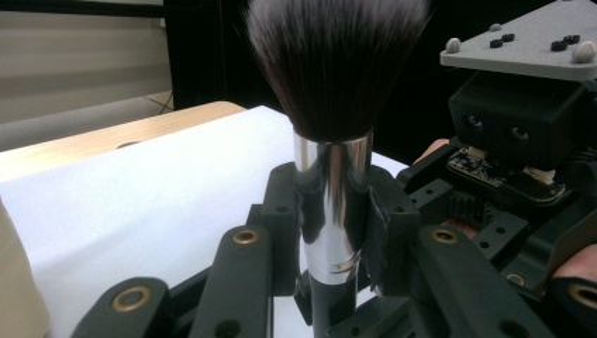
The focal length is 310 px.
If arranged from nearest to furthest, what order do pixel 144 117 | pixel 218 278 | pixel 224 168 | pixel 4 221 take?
1. pixel 218 278
2. pixel 4 221
3. pixel 224 168
4. pixel 144 117

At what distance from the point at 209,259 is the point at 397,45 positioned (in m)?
0.241

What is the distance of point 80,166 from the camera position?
33.5cm

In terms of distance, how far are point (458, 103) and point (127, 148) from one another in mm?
380

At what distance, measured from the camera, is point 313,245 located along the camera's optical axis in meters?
0.090

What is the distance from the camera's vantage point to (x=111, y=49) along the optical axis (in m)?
1.373

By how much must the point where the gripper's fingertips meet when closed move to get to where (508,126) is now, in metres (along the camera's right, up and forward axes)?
(0.070, 0.024, 0.001)

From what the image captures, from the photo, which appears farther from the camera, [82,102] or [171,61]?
[82,102]

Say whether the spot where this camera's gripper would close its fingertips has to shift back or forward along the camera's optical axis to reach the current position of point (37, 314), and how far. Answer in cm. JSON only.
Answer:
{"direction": "forward", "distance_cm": 5.8}

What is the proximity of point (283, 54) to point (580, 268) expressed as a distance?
4.79 inches

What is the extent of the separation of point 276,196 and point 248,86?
1.348m

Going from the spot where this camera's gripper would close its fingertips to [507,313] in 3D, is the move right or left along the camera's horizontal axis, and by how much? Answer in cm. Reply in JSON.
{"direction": "right", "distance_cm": 2.4}

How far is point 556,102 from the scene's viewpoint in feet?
0.349

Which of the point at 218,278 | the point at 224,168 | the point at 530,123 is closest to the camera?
the point at 218,278

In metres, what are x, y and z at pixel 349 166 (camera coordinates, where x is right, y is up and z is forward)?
(0.013, 0.001, 0.078)

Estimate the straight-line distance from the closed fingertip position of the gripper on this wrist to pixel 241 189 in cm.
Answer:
25.1

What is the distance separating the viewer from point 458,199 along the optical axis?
5.75 inches

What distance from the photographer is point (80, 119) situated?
4.975 feet

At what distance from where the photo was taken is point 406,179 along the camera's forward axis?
15.6 cm

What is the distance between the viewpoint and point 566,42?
0.331 feet

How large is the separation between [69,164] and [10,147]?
1.380 metres

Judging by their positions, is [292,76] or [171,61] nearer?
[292,76]

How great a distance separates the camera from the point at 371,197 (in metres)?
0.085

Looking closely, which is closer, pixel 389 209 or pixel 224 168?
pixel 389 209

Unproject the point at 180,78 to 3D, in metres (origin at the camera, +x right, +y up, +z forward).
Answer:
(-0.501, 0.385, 1.290)

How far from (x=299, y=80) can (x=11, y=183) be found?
1.181ft

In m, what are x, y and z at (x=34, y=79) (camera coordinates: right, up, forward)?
(-1.027, 0.347, 1.176)
